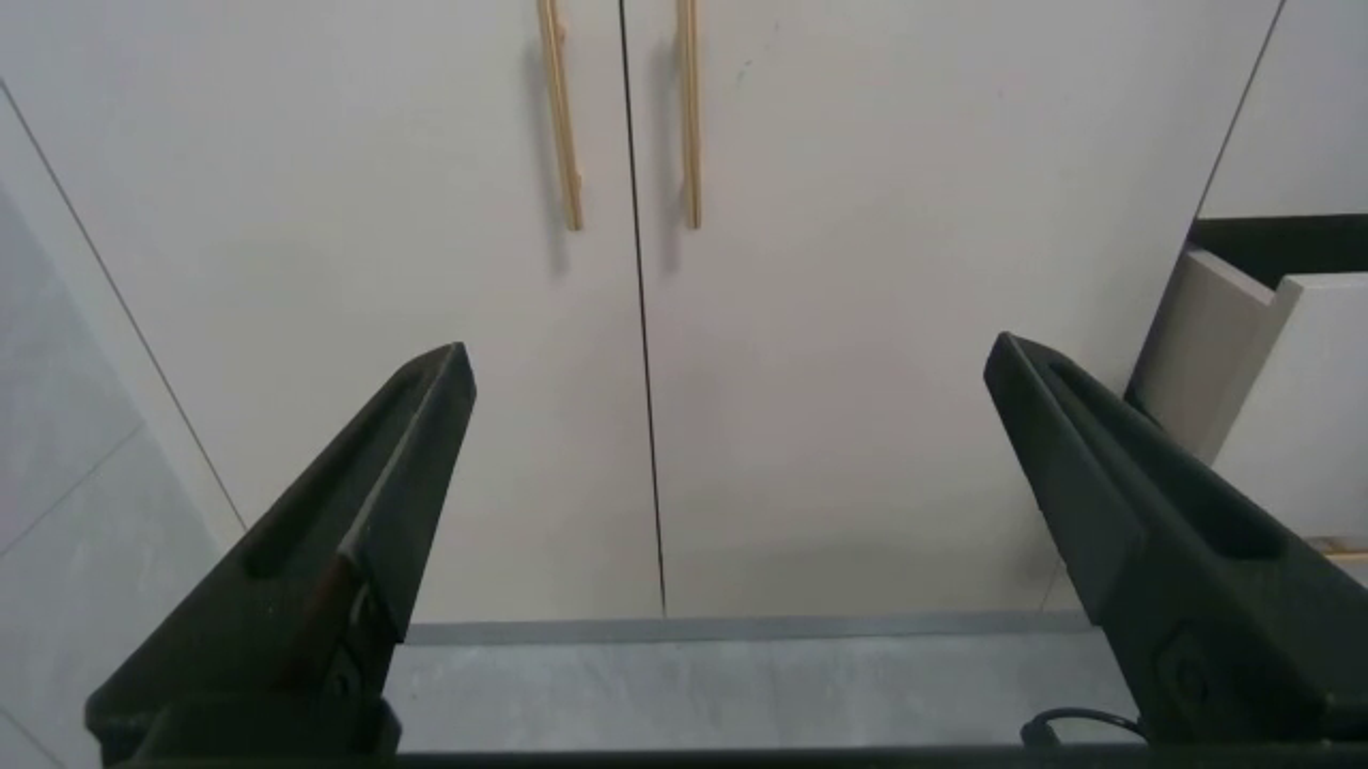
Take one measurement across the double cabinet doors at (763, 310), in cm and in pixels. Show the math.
True size: about 75.0 cm
Endpoints: (129, 310), (1153, 310)
Size in the image = 1153 - 129 = 1024 px
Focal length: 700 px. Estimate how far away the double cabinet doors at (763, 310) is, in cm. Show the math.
Distance = focal length * true size / size in the image = 700 * 75.0 / 1024 = 51.3 cm
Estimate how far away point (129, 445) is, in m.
0.549
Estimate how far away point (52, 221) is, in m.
0.468
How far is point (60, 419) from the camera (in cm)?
49.5
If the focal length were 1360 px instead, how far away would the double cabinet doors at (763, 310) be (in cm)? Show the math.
Distance = focal length * true size / size in the image = 1360 * 75.0 / 1024 = 99.6 cm
